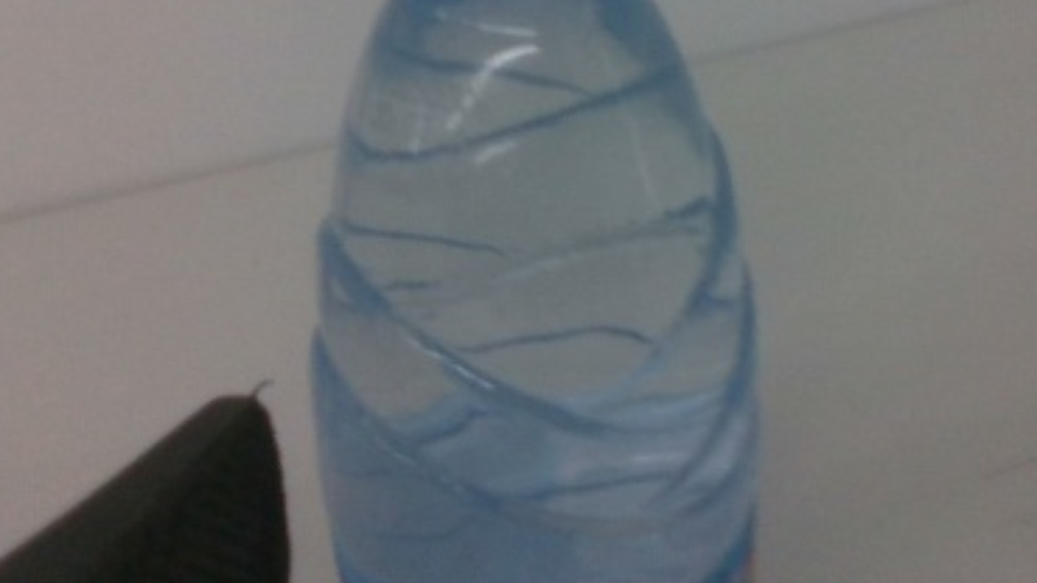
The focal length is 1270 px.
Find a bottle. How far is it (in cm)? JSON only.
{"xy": [531, 348], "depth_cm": 32.0}
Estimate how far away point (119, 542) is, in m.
0.088
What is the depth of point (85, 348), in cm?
32.3
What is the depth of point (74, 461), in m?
0.288
